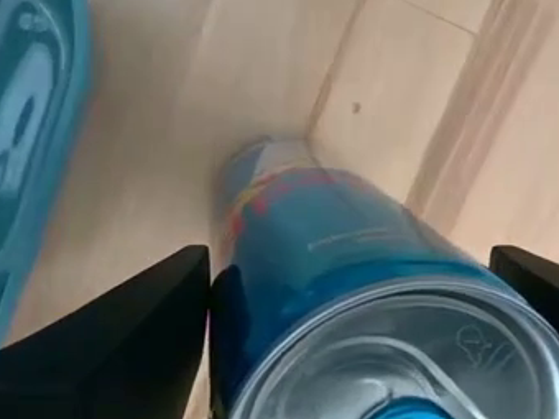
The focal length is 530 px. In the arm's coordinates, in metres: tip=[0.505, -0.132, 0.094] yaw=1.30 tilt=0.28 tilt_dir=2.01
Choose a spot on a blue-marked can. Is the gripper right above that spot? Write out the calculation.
Blue-marked can: pixel (393, 368)
Going straight down, the gripper lands at: (361, 272)
Gap right in the image ≈ -0.006 m (as if seen from straight overhead; perspective puts the point's pixel right of the landing spot)
Gap up in the image ≈ -0.002 m
Image right, in the arm's axes = (cos(yaw), sin(yaw)) = (cos(1.30), sin(1.30)) = (0.267, 0.964)
Image up, in the arm's axes = (-sin(yaw), cos(yaw)) = (-0.964, 0.267)
Move = gap right · image right + gap up · image up = -0.006 · (0.267, 0.964) + (-0.002) · (-0.964, 0.267) = (0.000, -0.006) m
Goal = tip + move = (0.505, -0.132) + (0.000, -0.006) = (0.505, -0.138) m
Length of the move = √(0.000² + (-0.006)²) = 0.006 m
Lined up (within 0.02 m)? 0.006 < 0.02, so yes
